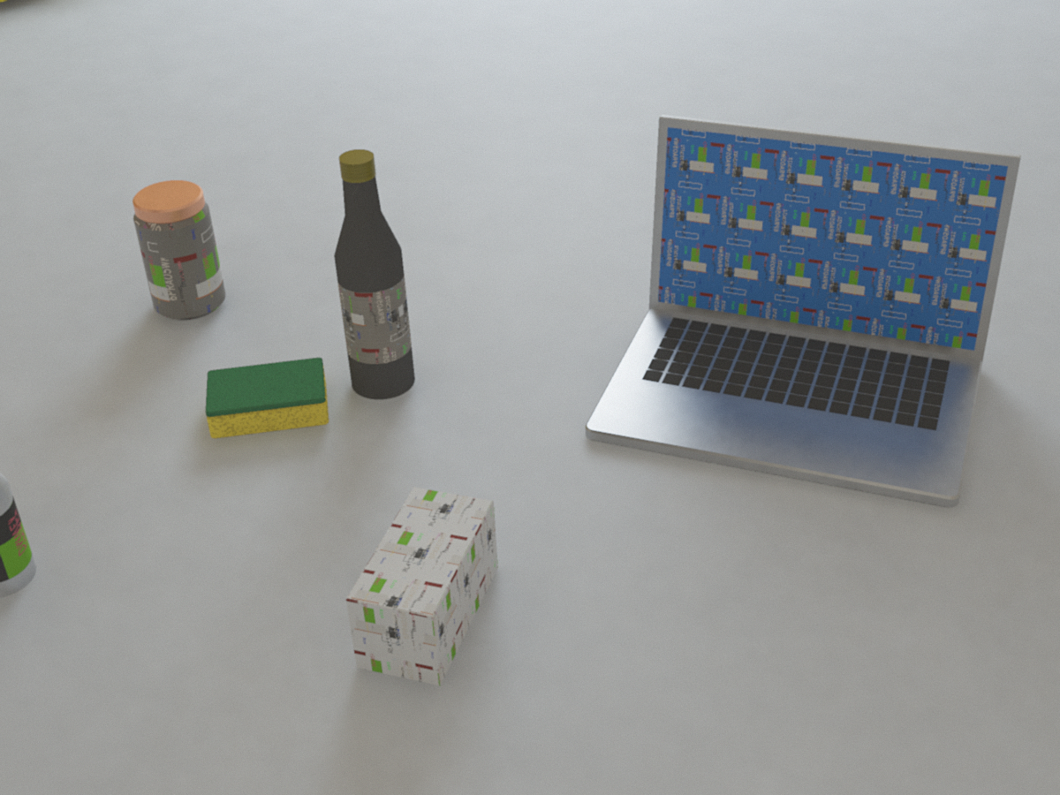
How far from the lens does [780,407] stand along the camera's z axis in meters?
1.205

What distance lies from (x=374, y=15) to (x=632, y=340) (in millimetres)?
1017

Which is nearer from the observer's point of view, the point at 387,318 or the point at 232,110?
the point at 387,318

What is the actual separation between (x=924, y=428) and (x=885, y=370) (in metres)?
0.090

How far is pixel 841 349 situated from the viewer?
1.275 metres

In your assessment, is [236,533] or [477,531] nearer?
[477,531]

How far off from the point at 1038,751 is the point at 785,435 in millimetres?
357

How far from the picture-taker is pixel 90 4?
218.6 centimetres

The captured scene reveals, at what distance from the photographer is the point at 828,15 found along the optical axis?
202.7cm

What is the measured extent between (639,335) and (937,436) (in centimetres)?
29.9

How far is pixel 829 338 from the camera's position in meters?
1.293

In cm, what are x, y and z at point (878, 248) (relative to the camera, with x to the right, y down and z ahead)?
(31.8, -13.6, 124.0)

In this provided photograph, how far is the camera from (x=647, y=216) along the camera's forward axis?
153.1 centimetres

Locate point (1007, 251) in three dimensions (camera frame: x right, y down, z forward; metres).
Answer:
(0.505, -0.155, 1.439)

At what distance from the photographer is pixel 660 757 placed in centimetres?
90.8

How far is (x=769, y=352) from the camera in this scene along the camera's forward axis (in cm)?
127.6

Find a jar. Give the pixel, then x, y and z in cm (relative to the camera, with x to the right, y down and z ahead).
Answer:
[178, 249], at (-34.4, -14.5, 133.3)

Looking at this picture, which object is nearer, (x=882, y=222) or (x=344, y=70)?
(x=882, y=222)

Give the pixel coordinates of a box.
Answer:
(423, 586)
